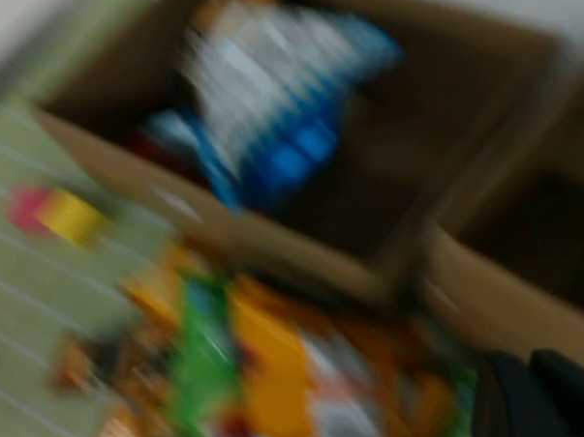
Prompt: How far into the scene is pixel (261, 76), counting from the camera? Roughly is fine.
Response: 39 centimetres

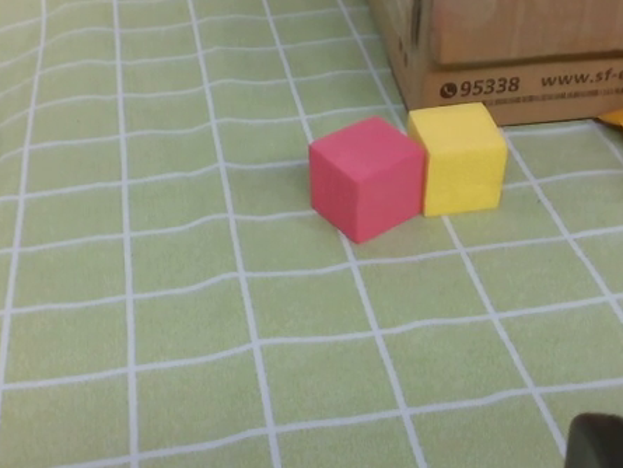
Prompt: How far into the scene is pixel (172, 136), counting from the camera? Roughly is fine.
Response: 46 centimetres

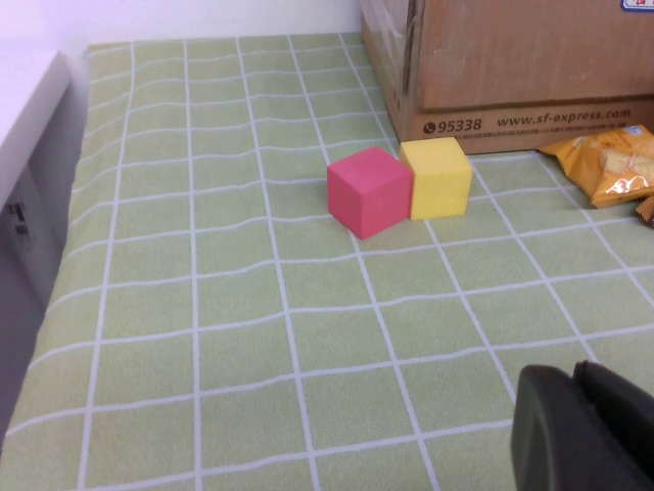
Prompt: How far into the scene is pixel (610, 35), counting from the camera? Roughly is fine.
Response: 39 centimetres

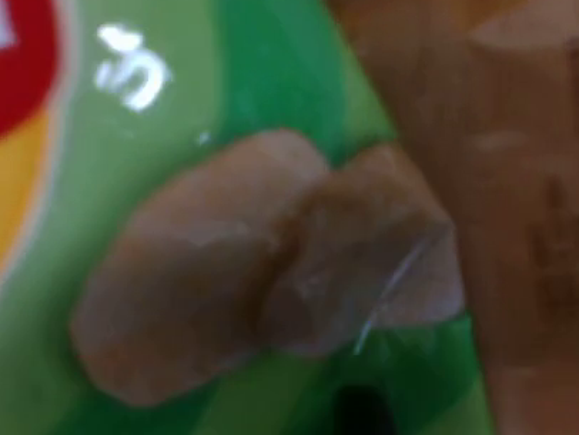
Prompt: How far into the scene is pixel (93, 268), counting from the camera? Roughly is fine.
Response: 9 centimetres

